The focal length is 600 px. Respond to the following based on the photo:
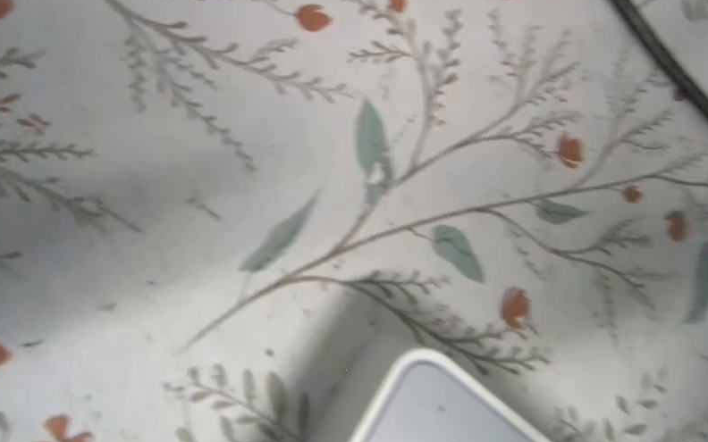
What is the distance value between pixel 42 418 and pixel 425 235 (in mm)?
105

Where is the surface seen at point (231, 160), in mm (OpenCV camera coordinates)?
(-32, -16, 160)

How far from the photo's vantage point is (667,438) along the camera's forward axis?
218 millimetres

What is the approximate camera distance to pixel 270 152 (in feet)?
0.537

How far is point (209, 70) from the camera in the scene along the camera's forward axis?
0.157m

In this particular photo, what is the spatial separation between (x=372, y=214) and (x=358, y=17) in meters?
0.054

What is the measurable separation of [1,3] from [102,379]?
3.36 inches

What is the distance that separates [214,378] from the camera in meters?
0.161

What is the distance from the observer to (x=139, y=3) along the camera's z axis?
15.0cm

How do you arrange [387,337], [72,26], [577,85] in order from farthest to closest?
[577,85] → [387,337] → [72,26]

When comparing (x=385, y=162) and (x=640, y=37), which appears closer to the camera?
(x=385, y=162)

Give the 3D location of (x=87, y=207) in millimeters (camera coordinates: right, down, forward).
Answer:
(-63, -4, 148)

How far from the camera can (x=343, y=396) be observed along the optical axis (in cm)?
16.6

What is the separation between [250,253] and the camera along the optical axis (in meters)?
0.163

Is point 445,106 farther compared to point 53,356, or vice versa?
point 445,106

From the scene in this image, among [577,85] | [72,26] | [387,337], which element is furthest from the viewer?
[577,85]

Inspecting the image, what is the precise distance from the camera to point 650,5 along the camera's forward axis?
21.4 centimetres

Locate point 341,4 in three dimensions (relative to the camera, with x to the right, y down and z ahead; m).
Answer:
(-0.003, -0.059, 0.170)

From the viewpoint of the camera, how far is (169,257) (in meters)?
0.155

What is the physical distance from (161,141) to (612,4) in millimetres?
161

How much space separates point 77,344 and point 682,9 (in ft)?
0.753

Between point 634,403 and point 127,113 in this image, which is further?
point 634,403

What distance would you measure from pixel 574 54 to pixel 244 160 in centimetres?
11.9
